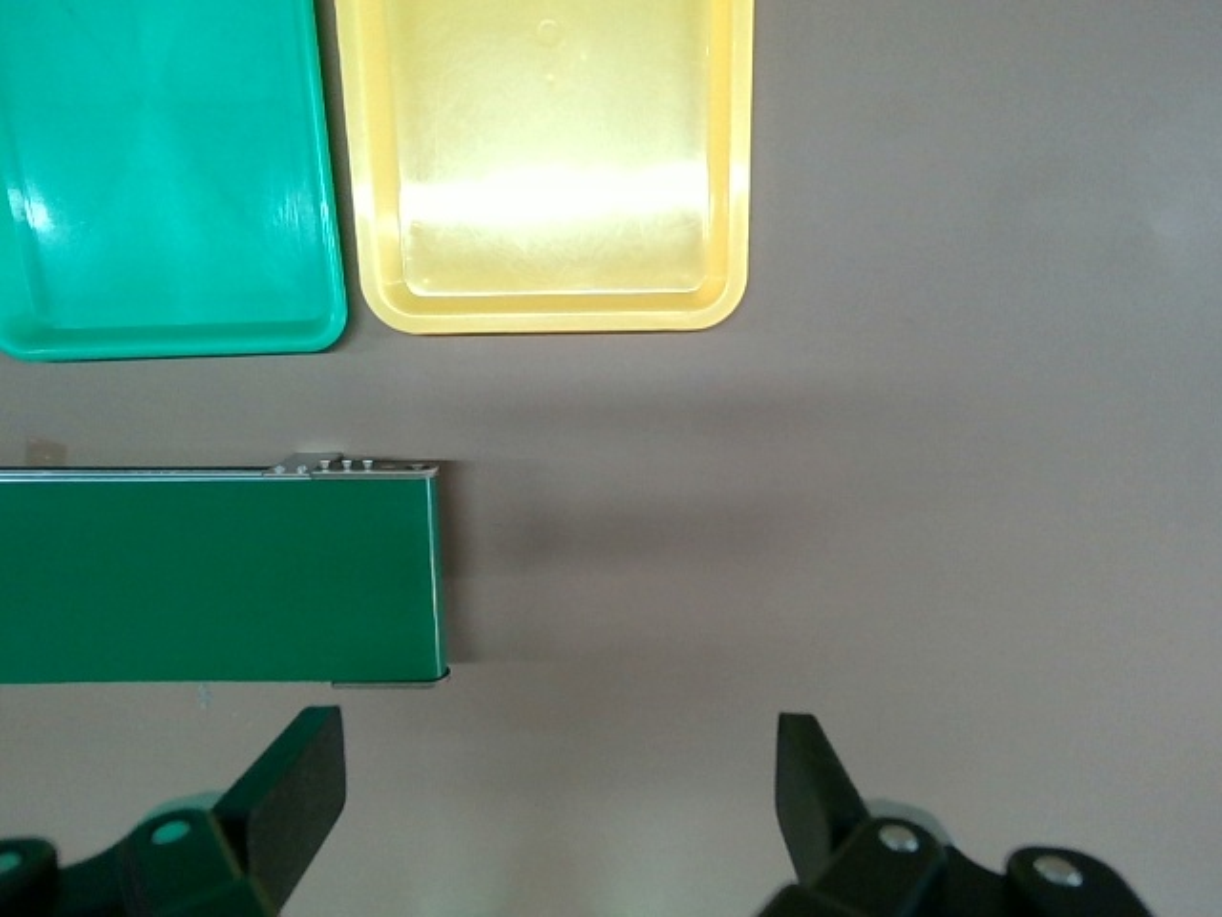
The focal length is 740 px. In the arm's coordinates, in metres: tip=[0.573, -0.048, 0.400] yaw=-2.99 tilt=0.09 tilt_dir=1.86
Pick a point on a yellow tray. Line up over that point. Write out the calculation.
Yellow tray: pixel (548, 151)
Where the gripper would land: (589, 434)
Gap right in the image ≈ -0.025 m
Gap up in the image ≈ 0.198 m
Image right, in the arm's axes = (cos(yaw), sin(yaw)) = (cos(-2.99), sin(-2.99)) = (-0.989, -0.151)
Image up, in the arm's axes = (-sin(yaw), cos(yaw)) = (0.151, -0.989)
Move = gap right × image right + gap up × image up = -0.025 × (-0.989, -0.151) + 0.198 × (0.151, -0.989) = (0.055, -0.192) m
Target = tip + move = (0.573, -0.048) + (0.055, -0.192) = (0.628, -0.240) m
Length of the move = √(0.055² + (-0.192)²) = 0.200 m
Lined up to begin with (within 0.02 m)? 0.200 ≥ 0.02, so no
